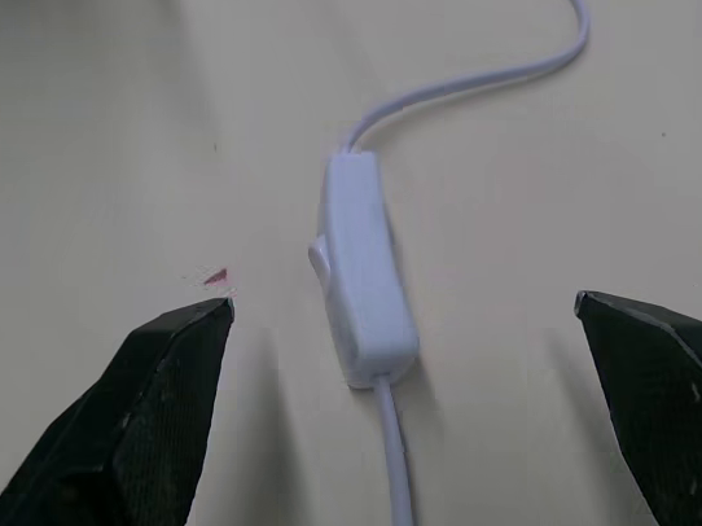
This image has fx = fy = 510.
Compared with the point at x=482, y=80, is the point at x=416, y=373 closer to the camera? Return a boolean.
true
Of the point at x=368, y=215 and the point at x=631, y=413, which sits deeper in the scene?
point at x=368, y=215
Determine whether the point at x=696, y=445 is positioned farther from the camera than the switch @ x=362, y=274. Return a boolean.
false
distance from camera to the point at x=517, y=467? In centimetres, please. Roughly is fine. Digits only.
12
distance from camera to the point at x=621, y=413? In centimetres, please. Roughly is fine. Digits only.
9
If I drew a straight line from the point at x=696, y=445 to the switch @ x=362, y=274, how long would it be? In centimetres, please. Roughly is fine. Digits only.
7
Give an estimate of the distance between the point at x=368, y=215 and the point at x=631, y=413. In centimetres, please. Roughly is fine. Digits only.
7
